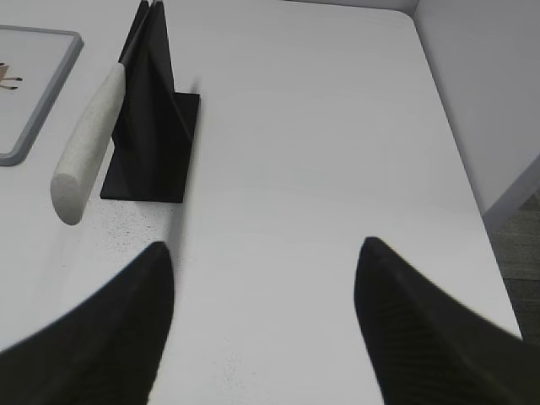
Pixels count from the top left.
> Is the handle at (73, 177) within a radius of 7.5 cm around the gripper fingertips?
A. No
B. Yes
A
